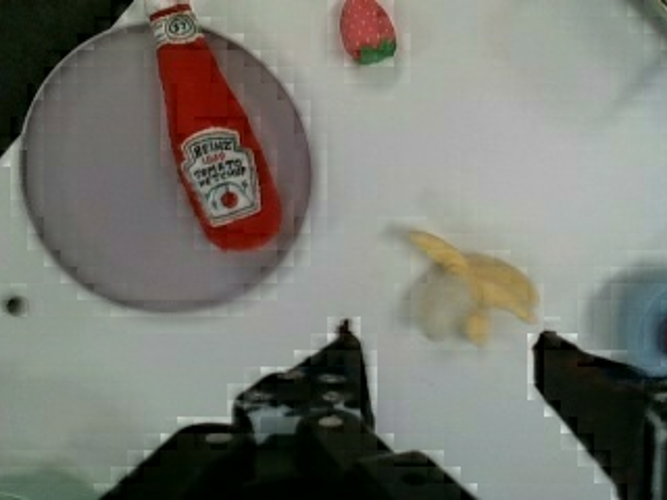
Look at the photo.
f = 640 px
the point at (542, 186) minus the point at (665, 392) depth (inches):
17.5
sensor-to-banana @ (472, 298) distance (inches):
22.2
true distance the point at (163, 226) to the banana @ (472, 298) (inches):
10.9
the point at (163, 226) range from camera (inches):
21.9
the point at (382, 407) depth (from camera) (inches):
22.3
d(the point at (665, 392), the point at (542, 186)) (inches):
18.4
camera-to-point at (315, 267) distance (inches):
22.2
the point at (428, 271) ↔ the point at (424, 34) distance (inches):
8.3
